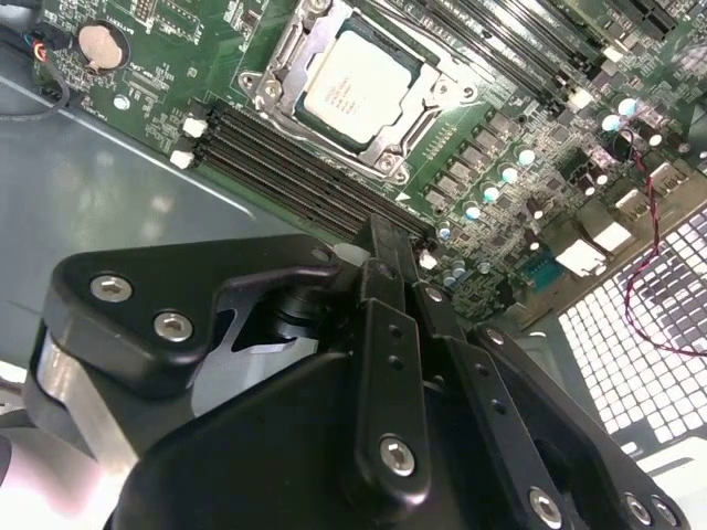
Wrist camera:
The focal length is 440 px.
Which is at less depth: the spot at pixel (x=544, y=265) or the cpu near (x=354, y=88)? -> cpu near (x=354, y=88)
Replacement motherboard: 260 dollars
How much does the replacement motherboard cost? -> The replacement motherboard costs 260 dollars.
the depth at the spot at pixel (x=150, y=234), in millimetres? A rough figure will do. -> 208
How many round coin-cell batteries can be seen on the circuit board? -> There is one round coin-cell battery.
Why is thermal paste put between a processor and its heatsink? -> It fills tiny air gaps so that heat passes more easily from the processor to the heatsink.
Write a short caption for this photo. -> A black robotic gripper reaches towards a green computer motherboard inside a metal case.
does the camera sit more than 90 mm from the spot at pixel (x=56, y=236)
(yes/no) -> yes
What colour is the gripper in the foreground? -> Black
